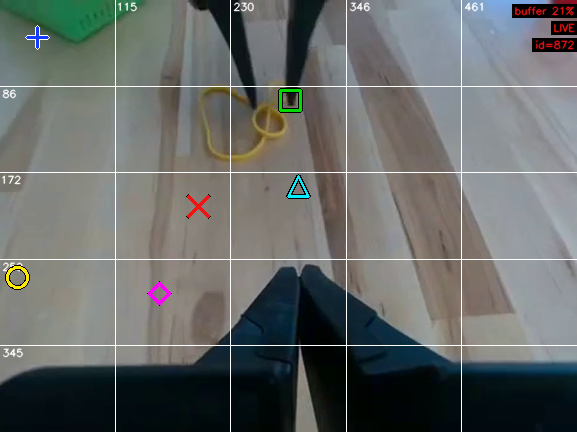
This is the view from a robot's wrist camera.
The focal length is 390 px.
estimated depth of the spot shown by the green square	10in.
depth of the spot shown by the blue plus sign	12in.
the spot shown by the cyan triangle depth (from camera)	9in.
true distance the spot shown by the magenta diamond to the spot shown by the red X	2in.
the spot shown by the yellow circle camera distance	8in.
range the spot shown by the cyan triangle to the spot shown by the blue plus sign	10in.
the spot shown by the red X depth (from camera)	9in.
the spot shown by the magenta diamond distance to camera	8in.
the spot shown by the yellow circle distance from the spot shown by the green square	8in.
